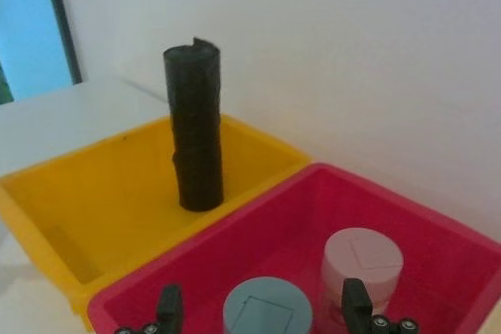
**Question:** Please check if the garbage bag near 195,129's width goes beyond 9.5 centimeters.
a. Yes
b. No
**Answer:** b

**Question:** Tell me the actual length of the garbage bag near 195,129.
a. 15.9 centimeters
b. 22.5 centimeters
c. 32.0 centimeters
d. 45.4 centimeters
**Answer:** a

**Question:** Camera distance of the garbage bag near 195,129?
a. 32.7 centimeters
b. 16.2 centimeters
**Answer:** a

